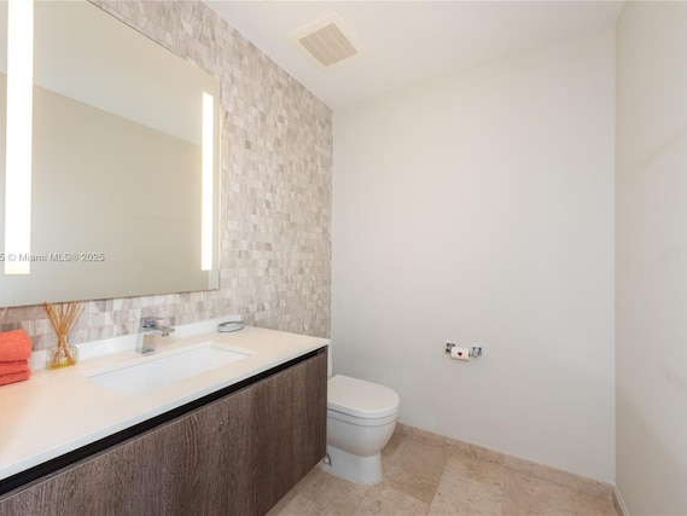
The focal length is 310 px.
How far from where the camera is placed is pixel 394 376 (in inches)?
86.8

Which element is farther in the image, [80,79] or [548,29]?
[548,29]

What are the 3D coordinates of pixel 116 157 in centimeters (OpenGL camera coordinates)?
(-89, 39, -119)

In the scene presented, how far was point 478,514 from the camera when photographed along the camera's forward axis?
150 cm

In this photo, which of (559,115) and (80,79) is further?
(559,115)

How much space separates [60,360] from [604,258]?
7.84 feet

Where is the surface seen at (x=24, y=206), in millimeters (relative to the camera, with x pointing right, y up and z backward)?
(-1015, 165, -961)

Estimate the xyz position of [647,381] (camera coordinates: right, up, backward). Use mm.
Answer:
(1183, -480, -1246)

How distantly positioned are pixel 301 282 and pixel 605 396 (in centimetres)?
180

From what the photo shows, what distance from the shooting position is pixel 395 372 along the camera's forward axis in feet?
7.22

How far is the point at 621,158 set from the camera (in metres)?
1.53

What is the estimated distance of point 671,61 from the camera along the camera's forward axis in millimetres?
1077

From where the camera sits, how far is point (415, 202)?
215 centimetres

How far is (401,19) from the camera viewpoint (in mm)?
1612

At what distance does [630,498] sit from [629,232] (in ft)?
3.83

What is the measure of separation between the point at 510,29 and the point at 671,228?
1.29 metres

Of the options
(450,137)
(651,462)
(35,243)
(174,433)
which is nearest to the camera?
(174,433)

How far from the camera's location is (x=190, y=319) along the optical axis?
1.45 meters

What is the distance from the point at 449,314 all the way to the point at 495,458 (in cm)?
87

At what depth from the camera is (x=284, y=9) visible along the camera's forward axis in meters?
1.53

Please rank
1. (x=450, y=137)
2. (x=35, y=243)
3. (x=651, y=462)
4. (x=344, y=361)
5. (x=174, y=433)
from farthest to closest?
(x=344, y=361) → (x=450, y=137) → (x=651, y=462) → (x=35, y=243) → (x=174, y=433)

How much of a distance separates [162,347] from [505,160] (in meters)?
2.05

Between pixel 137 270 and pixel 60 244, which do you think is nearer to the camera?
pixel 60 244
